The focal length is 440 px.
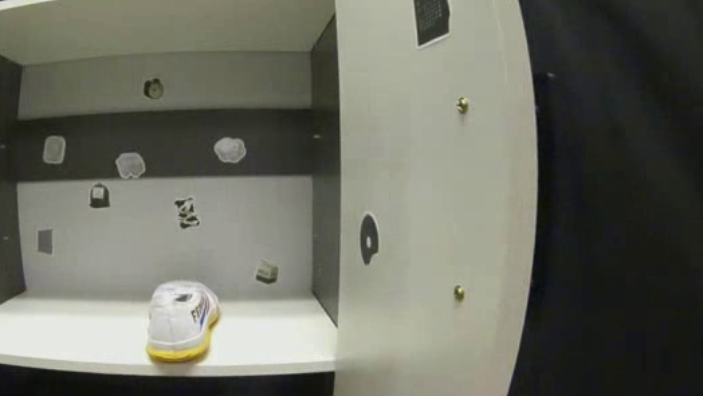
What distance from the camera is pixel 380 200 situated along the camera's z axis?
305 millimetres

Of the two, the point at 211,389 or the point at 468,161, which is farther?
the point at 211,389

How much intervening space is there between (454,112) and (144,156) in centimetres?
53.1

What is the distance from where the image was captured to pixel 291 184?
66.0cm

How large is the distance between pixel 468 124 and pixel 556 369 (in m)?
0.992

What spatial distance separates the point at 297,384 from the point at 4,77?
2.495 ft

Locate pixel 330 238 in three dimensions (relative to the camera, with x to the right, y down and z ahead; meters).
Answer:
(-0.025, 0.056, 0.525)

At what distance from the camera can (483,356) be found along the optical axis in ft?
0.560

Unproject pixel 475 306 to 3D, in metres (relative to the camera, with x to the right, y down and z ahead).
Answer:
(0.058, 0.054, 0.183)

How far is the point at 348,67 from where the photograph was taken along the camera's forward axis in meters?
0.372

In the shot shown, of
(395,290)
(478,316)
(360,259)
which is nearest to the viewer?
(478,316)

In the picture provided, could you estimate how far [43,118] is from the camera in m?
0.536

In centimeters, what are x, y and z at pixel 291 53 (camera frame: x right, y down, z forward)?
(-8.7, -26.8, 65.2)

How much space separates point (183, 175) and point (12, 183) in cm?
28.6

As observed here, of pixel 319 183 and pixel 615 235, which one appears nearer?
pixel 319 183

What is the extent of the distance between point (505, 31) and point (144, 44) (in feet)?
1.826

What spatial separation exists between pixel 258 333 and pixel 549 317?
2.601 ft

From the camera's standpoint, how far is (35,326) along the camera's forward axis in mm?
396

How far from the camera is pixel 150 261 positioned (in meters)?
0.598

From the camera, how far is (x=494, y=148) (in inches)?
6.77

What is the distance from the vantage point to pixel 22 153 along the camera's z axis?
20.71 inches

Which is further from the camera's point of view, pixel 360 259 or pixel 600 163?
pixel 600 163

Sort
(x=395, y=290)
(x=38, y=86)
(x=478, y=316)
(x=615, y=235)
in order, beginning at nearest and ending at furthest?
1. (x=478, y=316)
2. (x=395, y=290)
3. (x=38, y=86)
4. (x=615, y=235)
